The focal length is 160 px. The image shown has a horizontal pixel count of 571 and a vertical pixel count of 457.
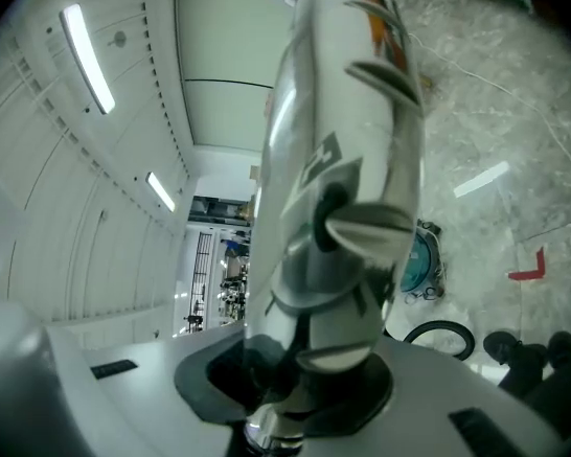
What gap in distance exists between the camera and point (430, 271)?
1.789 feet

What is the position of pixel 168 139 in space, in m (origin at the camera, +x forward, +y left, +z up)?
(2.866, 2.585, 2.045)

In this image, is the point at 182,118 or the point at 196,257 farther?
the point at 196,257

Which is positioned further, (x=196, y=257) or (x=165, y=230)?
(x=196, y=257)

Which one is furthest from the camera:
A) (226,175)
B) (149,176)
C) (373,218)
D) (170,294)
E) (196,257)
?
(196,257)

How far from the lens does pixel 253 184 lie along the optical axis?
512.9 centimetres

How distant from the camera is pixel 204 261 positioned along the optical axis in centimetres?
615.9

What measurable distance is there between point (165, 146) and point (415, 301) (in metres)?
4.503

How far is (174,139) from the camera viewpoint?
308.1cm

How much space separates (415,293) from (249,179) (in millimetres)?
4987

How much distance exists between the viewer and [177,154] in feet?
11.134

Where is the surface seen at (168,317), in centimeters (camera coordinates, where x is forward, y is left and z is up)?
(320.4, 306.8, -227.1)

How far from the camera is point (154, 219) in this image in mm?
2752

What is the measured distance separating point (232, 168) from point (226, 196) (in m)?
1.555

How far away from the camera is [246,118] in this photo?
10.196 ft

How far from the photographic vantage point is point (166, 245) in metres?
3.343

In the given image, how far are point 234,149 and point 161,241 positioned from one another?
9.633 feet

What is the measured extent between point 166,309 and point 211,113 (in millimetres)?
4771

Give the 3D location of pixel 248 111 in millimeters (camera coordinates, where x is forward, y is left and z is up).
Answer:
(2953, 774, 2502)

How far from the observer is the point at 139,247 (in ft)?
7.559

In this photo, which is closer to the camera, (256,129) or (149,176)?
(149,176)

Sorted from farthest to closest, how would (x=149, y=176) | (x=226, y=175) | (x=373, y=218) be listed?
(x=226, y=175)
(x=149, y=176)
(x=373, y=218)

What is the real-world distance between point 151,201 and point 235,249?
3.988 m
